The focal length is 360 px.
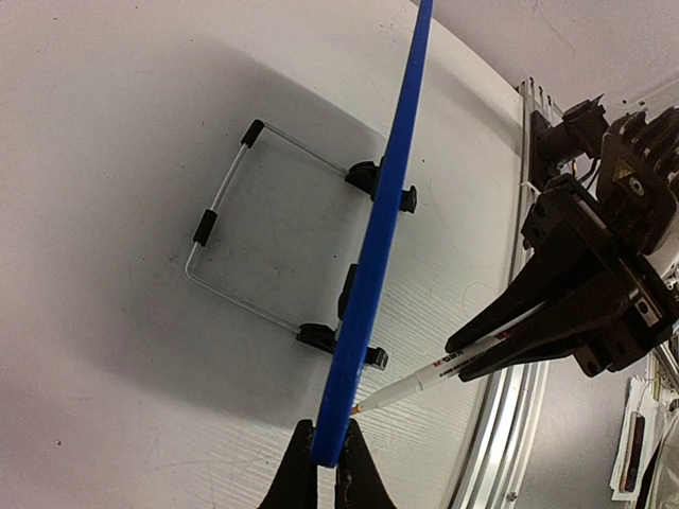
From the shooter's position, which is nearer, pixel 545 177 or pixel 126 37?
pixel 126 37

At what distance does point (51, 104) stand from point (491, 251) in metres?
0.481

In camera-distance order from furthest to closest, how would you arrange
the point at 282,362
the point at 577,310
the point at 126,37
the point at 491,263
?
the point at 491,263, the point at 126,37, the point at 282,362, the point at 577,310

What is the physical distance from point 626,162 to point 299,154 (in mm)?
270

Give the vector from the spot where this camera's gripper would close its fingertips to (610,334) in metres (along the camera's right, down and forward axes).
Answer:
(0.145, -0.007, 0.051)

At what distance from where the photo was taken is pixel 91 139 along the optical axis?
0.793ft

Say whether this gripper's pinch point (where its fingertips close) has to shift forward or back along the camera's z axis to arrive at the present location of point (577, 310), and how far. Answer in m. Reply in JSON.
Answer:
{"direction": "forward", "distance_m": 0.033}

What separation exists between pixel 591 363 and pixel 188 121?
34.4cm

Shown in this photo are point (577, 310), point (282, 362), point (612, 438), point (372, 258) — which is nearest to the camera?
point (372, 258)

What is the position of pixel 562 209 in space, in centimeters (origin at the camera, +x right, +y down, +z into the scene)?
(11.4, -1.9, 15.1)

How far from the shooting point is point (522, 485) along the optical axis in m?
0.309

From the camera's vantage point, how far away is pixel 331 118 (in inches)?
13.90

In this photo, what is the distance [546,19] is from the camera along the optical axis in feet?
1.556

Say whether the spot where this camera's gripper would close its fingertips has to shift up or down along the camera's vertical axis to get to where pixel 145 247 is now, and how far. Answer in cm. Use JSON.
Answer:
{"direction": "up", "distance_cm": 5.2}

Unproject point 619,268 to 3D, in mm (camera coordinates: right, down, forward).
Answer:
(130, 9, 127)

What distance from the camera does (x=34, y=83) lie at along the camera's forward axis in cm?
22.8

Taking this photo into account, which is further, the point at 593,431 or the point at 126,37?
the point at 593,431

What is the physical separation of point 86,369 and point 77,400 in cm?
2.3

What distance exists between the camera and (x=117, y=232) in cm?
23.3

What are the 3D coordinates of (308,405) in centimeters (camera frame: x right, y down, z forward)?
(-1.7, 11.9, 25.4)

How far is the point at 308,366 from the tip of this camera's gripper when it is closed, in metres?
0.176

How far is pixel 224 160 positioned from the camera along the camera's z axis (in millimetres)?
288

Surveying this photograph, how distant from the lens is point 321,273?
0.965 feet

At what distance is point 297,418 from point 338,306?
0.308 ft

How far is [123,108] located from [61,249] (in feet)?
0.435

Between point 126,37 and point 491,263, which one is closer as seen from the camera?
point 126,37

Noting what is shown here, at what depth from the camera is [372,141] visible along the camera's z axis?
14.44 inches
